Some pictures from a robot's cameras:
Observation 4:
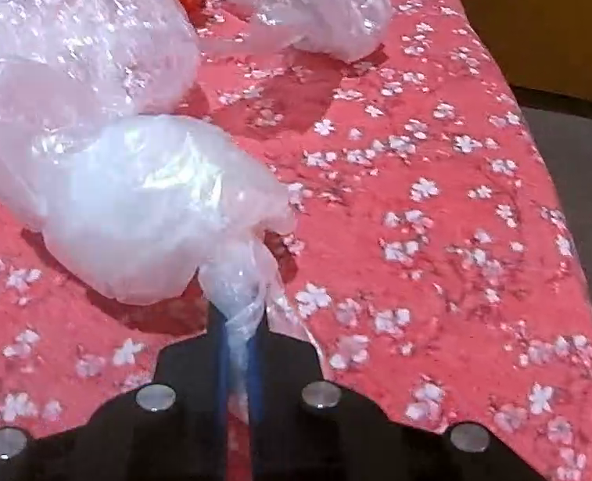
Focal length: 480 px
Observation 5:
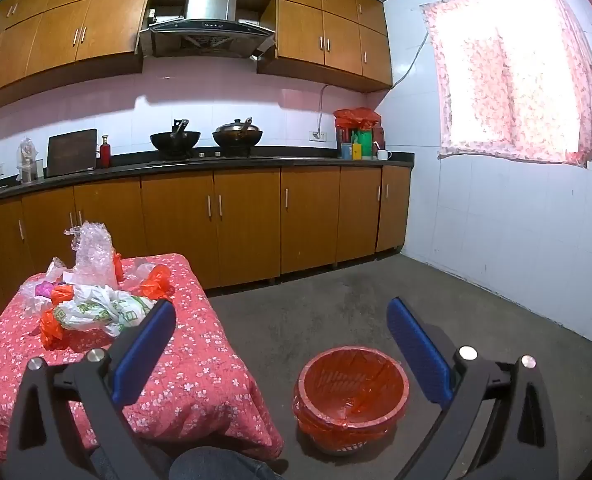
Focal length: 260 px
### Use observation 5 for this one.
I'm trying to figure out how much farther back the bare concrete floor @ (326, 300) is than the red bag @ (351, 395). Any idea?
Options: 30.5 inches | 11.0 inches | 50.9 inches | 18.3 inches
30.5 inches

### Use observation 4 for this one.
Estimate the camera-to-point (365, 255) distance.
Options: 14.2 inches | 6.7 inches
6.7 inches

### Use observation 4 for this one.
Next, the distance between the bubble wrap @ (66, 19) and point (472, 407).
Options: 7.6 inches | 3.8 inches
7.6 inches

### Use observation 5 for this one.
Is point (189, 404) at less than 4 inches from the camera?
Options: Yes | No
No

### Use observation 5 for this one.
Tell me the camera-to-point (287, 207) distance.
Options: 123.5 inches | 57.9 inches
57.9 inches

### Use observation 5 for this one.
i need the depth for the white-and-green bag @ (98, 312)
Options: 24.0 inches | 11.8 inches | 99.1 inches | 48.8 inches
11.8 inches

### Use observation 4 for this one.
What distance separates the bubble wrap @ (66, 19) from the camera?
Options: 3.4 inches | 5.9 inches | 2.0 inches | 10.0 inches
5.9 inches

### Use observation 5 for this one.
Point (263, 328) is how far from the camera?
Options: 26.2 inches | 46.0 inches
46.0 inches

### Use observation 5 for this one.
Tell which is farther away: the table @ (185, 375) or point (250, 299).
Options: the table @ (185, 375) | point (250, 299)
point (250, 299)

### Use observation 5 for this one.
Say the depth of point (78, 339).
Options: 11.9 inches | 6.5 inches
11.9 inches

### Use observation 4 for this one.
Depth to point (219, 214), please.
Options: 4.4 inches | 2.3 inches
4.4 inches

